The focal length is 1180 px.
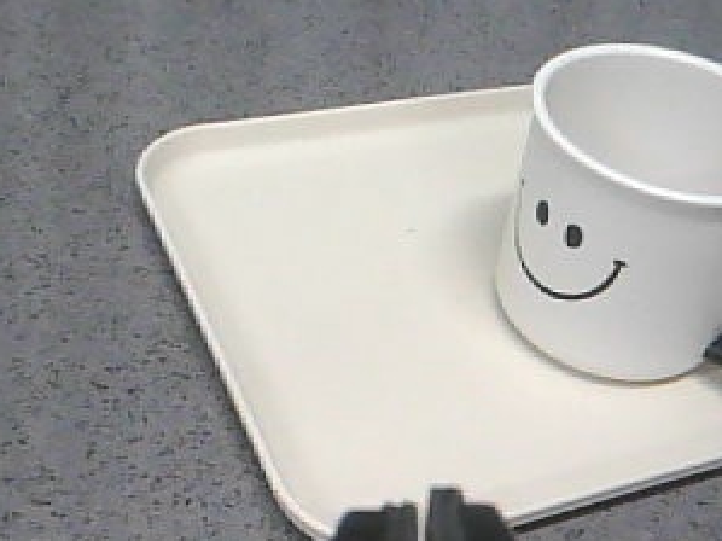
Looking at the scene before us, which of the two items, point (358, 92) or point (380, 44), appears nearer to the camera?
point (358, 92)

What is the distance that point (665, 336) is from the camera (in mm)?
384

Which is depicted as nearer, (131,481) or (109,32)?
(131,481)

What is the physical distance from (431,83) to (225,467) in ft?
0.837

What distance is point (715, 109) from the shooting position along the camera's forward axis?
41.3 centimetres

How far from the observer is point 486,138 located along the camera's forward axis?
523mm

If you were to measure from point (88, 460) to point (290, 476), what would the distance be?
61 mm

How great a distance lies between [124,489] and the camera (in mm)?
356

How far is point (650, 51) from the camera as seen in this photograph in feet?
1.356

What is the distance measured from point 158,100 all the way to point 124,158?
46 millimetres

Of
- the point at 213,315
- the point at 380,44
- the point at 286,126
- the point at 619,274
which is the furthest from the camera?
the point at 380,44

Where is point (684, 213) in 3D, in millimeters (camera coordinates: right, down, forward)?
(96, -17, 349)

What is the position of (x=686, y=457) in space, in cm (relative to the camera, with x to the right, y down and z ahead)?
(10.8, 6.2, 38.5)

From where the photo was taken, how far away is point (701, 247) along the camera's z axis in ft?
1.171

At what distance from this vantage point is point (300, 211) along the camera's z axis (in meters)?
0.466

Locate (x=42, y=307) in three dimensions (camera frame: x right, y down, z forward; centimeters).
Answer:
(-10.9, 1.3, 41.1)

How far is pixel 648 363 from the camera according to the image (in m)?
0.395

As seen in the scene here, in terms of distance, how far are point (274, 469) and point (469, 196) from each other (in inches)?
7.05

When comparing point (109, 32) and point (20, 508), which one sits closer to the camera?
point (20, 508)

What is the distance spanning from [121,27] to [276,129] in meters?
0.114

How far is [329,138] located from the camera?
0.506m

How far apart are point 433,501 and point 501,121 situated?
0.425m

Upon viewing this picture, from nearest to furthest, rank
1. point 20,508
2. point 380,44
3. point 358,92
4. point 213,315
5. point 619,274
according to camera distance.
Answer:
point 20,508 → point 619,274 → point 213,315 → point 358,92 → point 380,44
